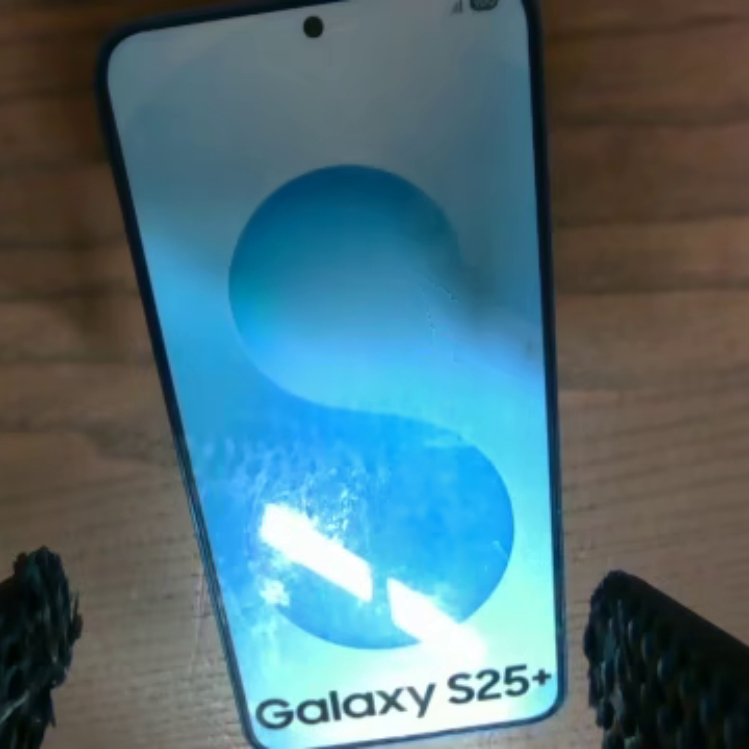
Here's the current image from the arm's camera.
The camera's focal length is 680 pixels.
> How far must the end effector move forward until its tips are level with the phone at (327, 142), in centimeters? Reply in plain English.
It's 5.0 cm.
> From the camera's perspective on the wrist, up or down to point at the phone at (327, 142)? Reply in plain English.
Move the hand up.
